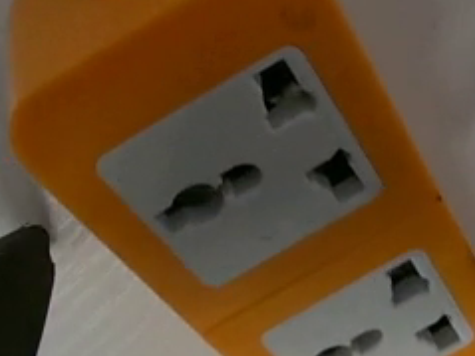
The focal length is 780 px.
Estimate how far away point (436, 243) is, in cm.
13.6
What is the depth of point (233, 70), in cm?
10.5
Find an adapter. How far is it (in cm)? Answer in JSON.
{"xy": [203, 108], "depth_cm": 10.8}
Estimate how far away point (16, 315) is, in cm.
13.2
